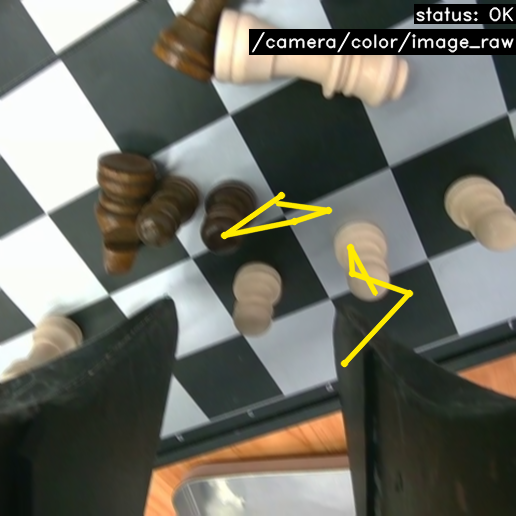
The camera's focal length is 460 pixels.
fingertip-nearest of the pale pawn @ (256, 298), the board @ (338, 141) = The pale pawn
